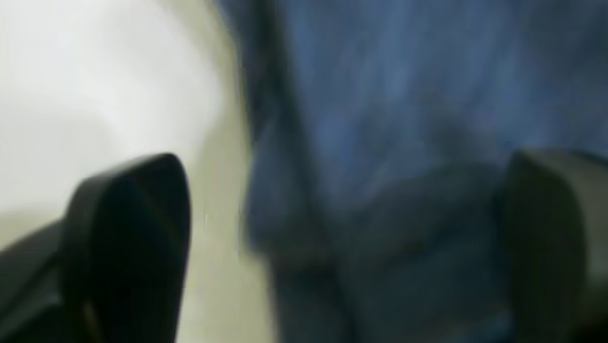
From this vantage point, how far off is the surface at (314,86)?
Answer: About 14.9 cm from the camera.
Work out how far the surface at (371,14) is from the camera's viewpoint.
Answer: 15.0 cm or so.
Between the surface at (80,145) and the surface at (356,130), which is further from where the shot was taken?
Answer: Probably the surface at (80,145).
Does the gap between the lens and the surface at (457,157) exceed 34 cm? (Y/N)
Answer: N
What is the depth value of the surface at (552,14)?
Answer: Close to 14.6 cm.
